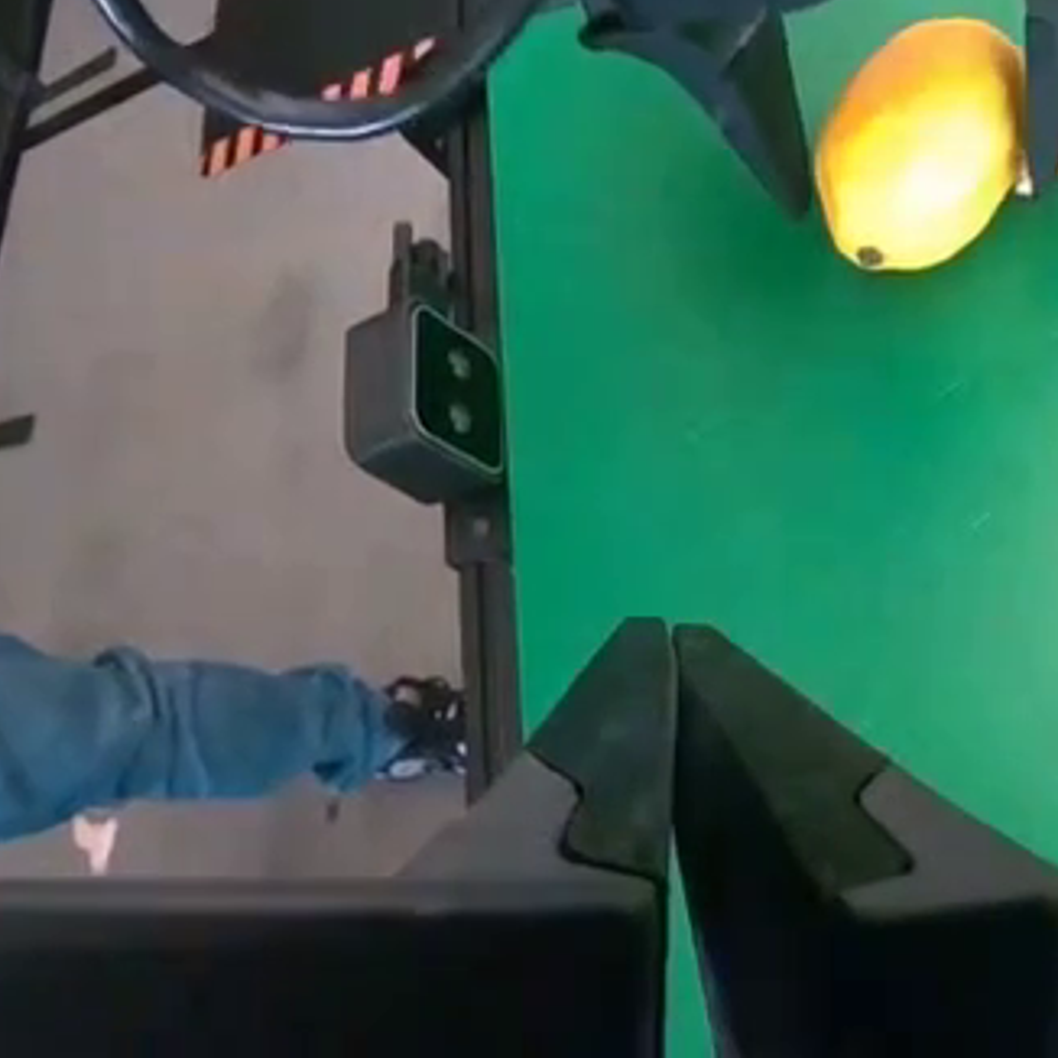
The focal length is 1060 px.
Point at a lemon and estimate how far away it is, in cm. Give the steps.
Position in the image: (916, 160)
Endpoints: (918, 24), (918, 267)
Size in pixels = 267 − 24 = 243 px
Physical size ≈ 6.0 cm
Depth = focal length × physical size ÷ size in pixels = 1060 × 6.0 ÷ 243 = 26.2 cm
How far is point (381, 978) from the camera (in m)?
0.036
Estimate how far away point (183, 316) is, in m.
1.776
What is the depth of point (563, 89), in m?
0.368
